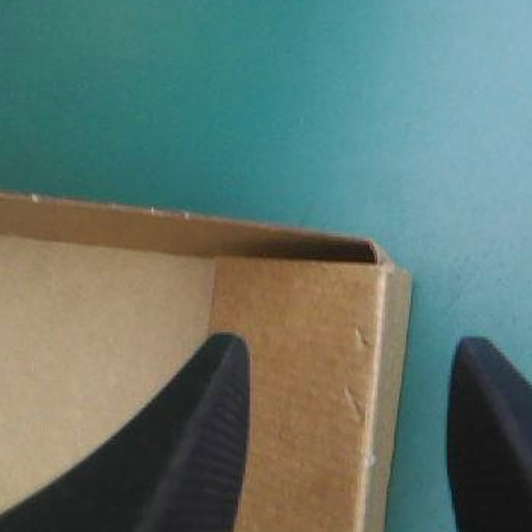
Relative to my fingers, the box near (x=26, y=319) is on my left.
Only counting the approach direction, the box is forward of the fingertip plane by twenty-two centimetres.
